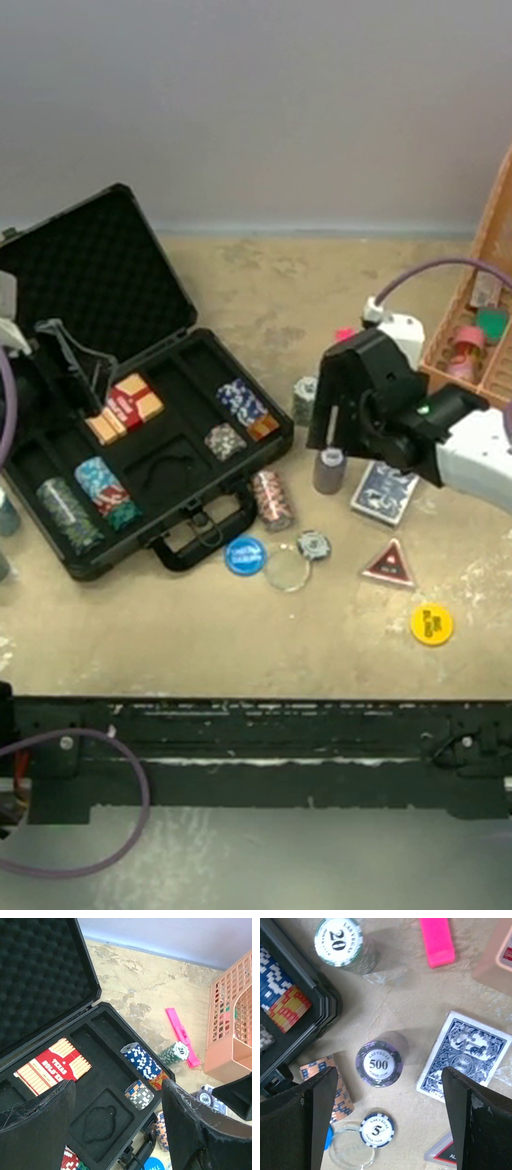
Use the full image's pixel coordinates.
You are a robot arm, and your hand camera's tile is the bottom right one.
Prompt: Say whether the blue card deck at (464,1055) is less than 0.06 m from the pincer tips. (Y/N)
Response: N.

